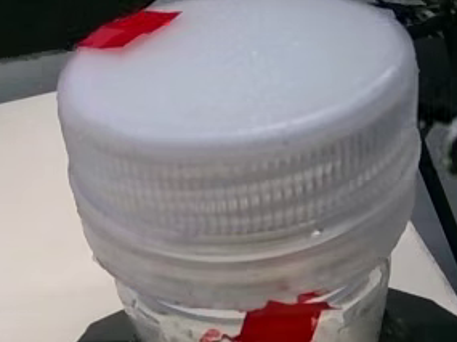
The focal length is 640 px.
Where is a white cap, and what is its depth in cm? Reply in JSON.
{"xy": [244, 143], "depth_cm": 5.4}
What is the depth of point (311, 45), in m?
0.064
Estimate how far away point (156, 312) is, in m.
0.068
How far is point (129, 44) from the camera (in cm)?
7.0
